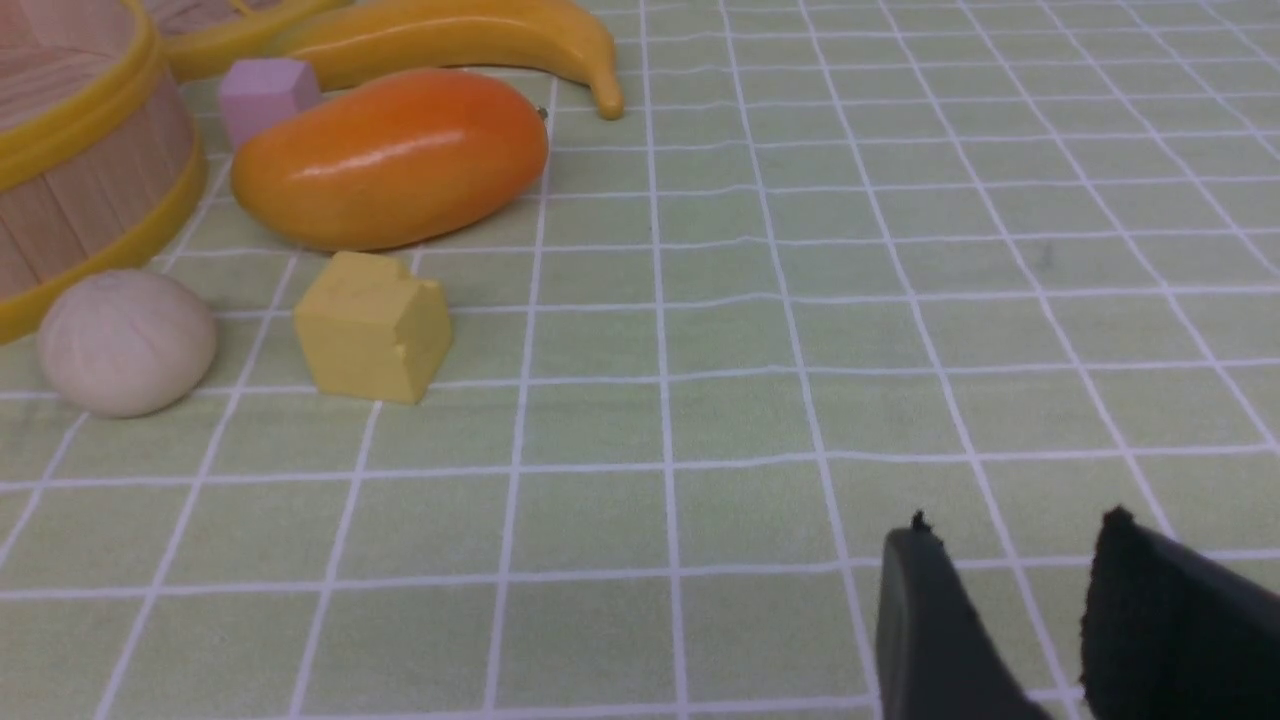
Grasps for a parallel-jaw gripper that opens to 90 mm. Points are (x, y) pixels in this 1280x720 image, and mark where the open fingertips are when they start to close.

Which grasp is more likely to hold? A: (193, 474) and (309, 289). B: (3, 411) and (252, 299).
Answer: B

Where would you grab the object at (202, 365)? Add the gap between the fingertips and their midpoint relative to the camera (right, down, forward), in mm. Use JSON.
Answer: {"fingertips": [[49, 446], [203, 288]], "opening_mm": 80, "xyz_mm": [-179, -6, 310]}

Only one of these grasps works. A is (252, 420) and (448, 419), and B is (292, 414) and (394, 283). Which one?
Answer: B

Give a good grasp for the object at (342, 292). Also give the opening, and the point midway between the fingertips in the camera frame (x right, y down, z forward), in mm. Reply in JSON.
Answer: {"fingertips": [[277, 365], [451, 393]], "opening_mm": 62, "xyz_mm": [-98, 1, 302]}

